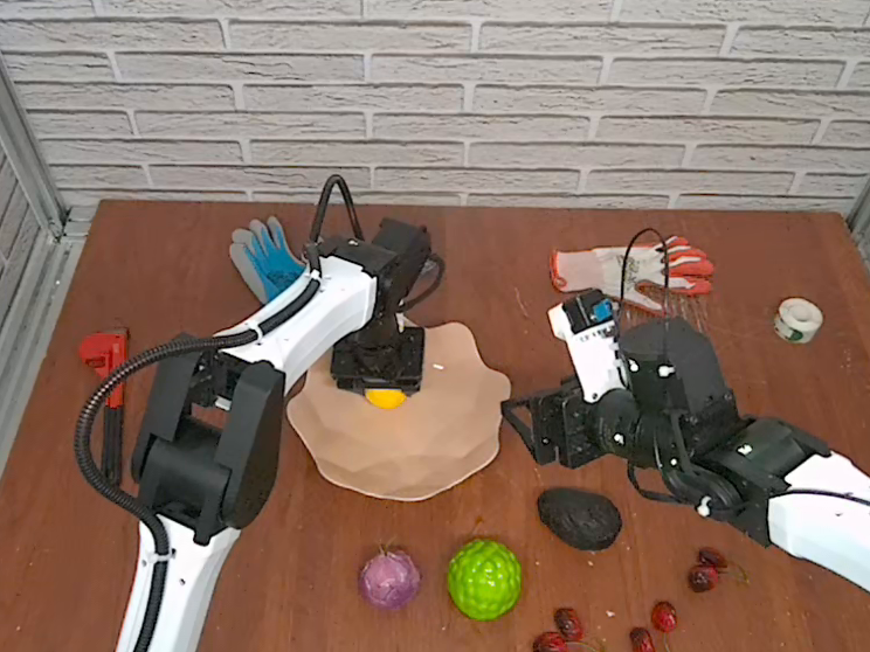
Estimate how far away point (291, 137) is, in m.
1.182
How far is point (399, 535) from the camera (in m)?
0.935
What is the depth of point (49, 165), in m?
1.211
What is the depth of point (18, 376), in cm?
108.2
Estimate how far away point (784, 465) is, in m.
0.588
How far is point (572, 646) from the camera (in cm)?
85.3
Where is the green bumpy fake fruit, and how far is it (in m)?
(484, 577), 0.832 m
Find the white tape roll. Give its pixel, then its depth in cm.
(796, 318), 110.1 cm
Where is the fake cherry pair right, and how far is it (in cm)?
(709, 563), 89.6 cm
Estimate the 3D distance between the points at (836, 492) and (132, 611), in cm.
50.8
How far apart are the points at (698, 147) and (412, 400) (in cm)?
56.3
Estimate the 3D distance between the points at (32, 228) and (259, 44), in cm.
45.5
